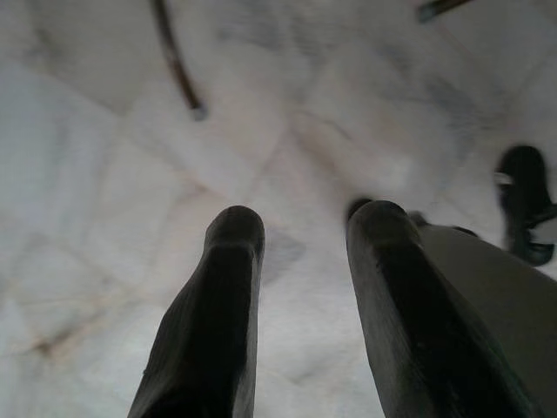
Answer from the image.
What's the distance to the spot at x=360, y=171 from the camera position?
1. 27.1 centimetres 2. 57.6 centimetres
2. 57.6 centimetres
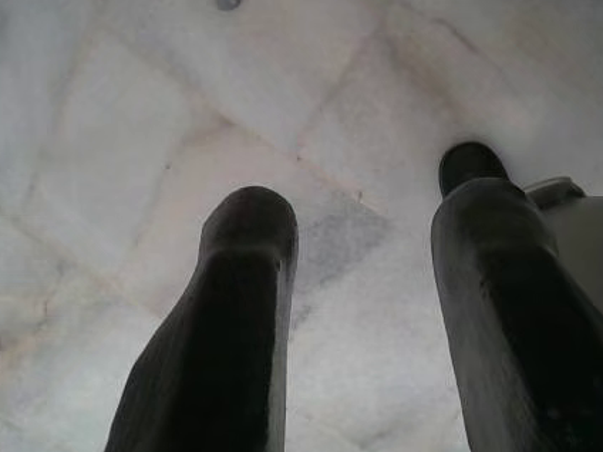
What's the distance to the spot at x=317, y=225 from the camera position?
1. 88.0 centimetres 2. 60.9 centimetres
2. 60.9 centimetres
